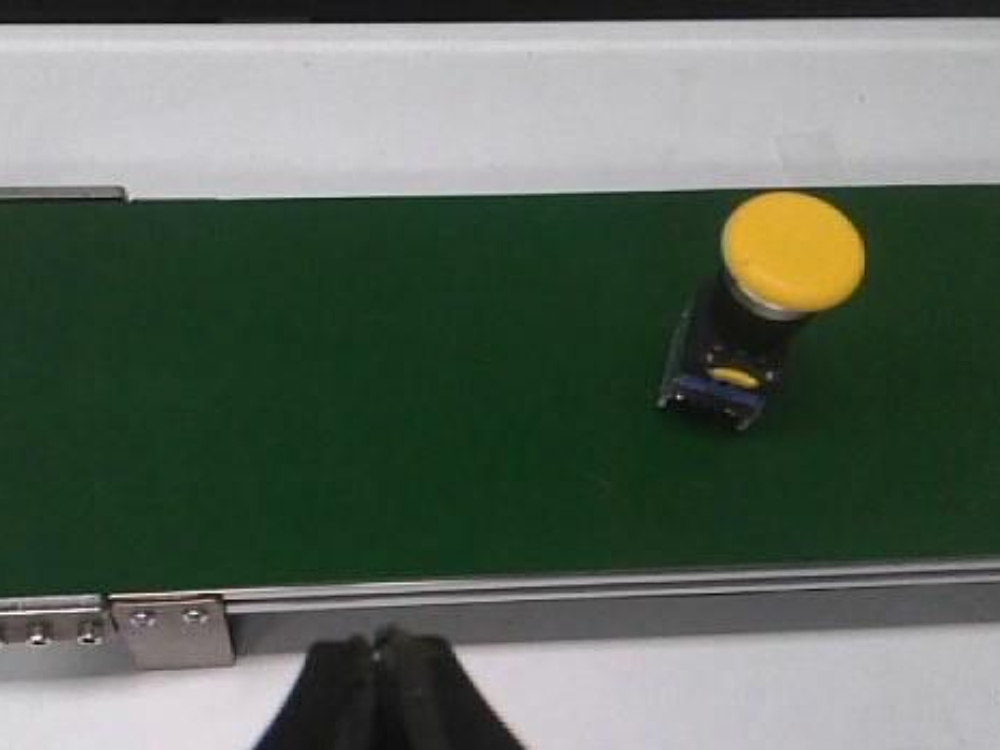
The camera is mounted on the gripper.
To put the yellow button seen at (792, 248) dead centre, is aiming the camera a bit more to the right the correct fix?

yes

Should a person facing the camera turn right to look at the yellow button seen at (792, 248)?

no

